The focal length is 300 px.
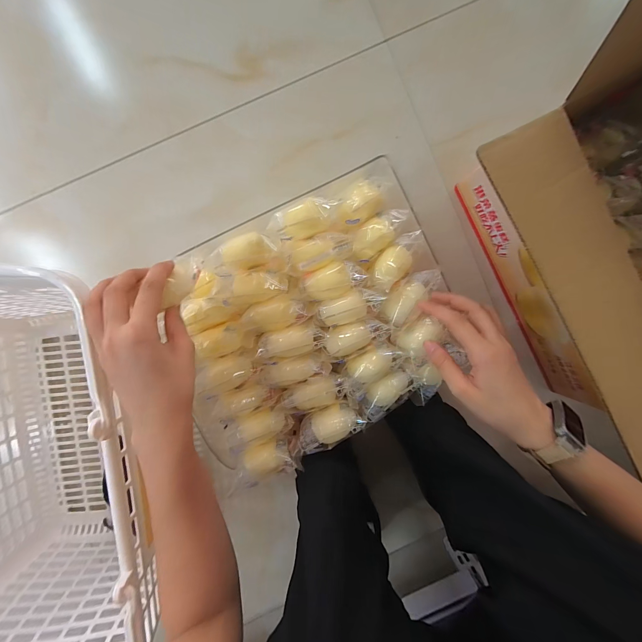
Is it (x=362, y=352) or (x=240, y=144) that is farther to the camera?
(x=240, y=144)

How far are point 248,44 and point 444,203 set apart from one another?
1.295ft

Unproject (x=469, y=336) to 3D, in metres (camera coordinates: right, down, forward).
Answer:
(0.138, 0.014, 0.278)

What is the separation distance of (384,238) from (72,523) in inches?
26.26

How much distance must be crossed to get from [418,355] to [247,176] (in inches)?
15.18

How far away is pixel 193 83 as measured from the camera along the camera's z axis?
462 mm

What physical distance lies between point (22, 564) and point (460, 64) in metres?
1.00

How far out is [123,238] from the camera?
48.3cm

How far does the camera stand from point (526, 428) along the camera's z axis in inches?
10.29

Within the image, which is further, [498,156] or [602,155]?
[602,155]

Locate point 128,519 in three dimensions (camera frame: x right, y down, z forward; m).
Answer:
(-0.186, 0.192, 0.291)

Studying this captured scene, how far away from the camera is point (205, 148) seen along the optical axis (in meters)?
0.47

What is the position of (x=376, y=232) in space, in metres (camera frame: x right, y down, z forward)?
(0.066, -0.104, 0.353)

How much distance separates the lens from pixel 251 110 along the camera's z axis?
471 millimetres

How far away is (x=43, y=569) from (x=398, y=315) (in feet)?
2.01

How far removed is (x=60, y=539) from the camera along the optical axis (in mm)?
478

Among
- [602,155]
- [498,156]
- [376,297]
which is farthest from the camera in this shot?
[602,155]

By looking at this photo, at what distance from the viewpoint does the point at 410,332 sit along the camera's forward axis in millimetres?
376

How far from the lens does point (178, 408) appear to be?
241 millimetres

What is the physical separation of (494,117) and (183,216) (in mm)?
515

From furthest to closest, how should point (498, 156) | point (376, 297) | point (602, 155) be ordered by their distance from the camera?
1. point (602, 155)
2. point (376, 297)
3. point (498, 156)

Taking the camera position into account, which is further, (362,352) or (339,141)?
(339,141)

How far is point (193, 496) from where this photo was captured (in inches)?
10.12
